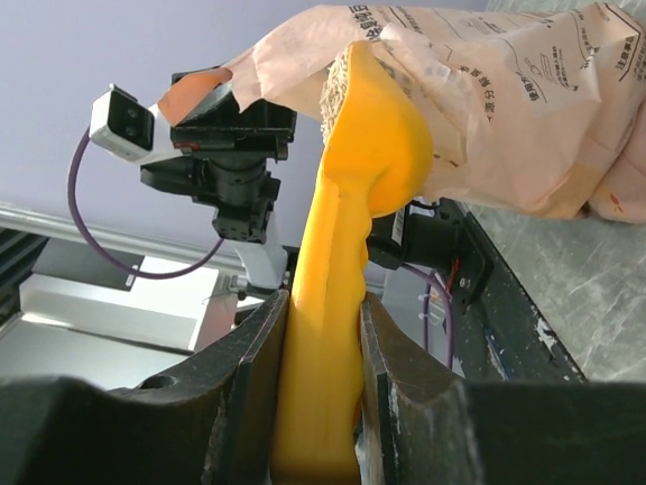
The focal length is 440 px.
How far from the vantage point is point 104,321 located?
3.310 meters

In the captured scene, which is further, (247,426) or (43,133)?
(43,133)

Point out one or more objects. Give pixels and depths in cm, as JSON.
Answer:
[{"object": "handle", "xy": [322, 347], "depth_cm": 12.1}]

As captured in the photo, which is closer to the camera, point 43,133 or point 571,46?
point 571,46

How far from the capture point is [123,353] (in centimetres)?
326.2

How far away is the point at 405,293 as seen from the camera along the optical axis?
0.721 metres

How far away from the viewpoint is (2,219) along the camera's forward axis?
0.836 meters

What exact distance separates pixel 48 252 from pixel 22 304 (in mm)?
2839

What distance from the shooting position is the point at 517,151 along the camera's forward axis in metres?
0.215

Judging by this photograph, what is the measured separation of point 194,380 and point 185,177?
1.296 ft

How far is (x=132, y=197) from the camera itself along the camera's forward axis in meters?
0.822

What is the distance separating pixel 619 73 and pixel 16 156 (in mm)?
910

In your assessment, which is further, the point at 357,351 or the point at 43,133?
the point at 43,133

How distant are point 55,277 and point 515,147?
99.2cm

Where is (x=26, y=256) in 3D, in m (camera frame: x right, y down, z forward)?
(-2.098, 0.100, 3.178)

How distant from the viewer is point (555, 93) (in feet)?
0.699

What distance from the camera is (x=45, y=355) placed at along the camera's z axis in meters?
3.039

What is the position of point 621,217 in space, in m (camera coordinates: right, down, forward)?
(0.178, -0.015, 0.253)
